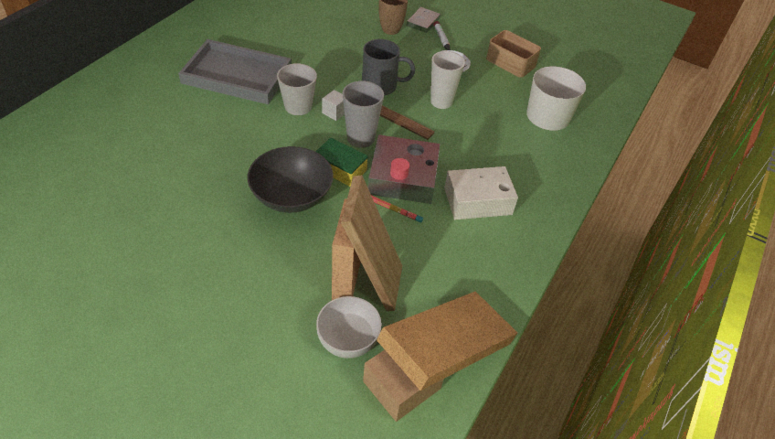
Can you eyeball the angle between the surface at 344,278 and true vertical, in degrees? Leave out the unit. 0
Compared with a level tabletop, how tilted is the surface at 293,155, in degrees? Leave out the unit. 66
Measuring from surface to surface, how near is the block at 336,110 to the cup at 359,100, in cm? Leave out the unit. 4
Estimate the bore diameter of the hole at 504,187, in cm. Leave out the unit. 2
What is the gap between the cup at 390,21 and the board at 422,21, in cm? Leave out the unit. 2
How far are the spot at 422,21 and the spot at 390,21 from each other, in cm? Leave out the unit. 11
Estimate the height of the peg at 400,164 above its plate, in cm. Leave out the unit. 2
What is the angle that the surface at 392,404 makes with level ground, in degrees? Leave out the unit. 89
